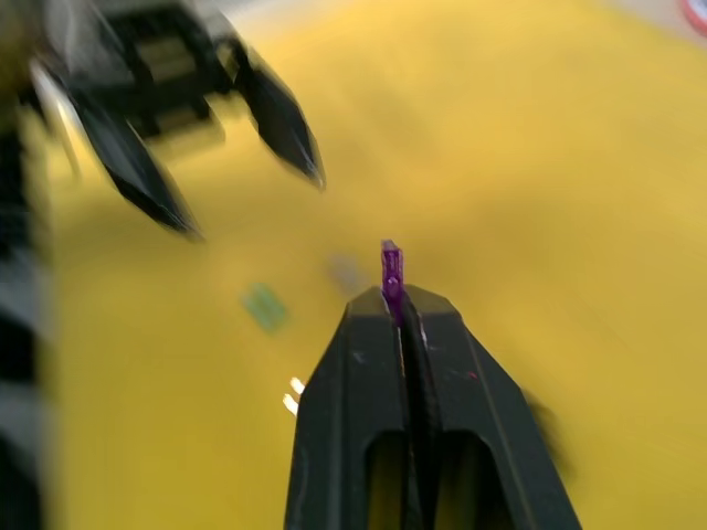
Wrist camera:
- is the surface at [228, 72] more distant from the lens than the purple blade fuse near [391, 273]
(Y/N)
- Y
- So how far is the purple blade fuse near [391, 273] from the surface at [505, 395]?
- About 3.8 centimetres, straight-line.
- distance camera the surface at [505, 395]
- Roughly 6.3 centimetres.
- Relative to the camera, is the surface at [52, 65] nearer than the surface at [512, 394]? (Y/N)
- N
